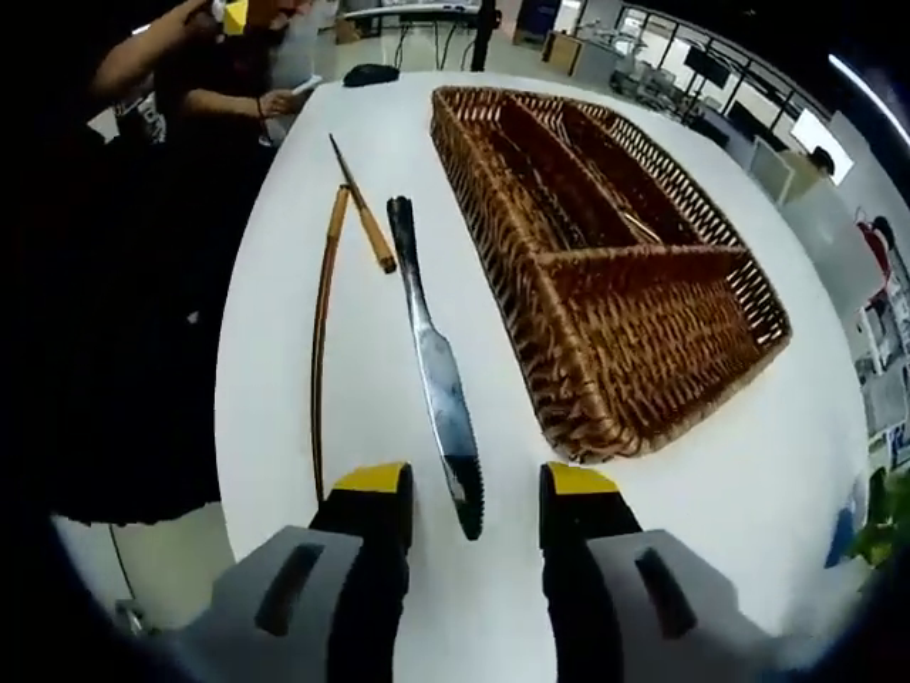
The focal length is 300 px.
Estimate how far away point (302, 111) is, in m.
0.302
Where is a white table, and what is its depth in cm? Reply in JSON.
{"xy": [364, 406], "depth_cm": 14.6}
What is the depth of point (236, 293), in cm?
16.4
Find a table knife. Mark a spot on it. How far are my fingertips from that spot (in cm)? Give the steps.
Where the fingertips would meet: at (496, 456), depth ≈ 12.8 cm
Table knife: at (438, 373), depth ≈ 15.9 cm
Forward = object depth - fingertip depth = 15.9 - 12.8 = 3.1 cm
Right of the fingertips ≈ -2.9 cm
Down from the fingertips ≈ -3.4 cm
Distance = √(forward² + right² + down²) = √(3.1² + (-2.9)² + (-3.4)²) = 5.4 cm
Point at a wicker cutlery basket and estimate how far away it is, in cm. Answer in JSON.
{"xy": [668, 306], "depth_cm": 19.3}
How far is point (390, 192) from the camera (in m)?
0.221
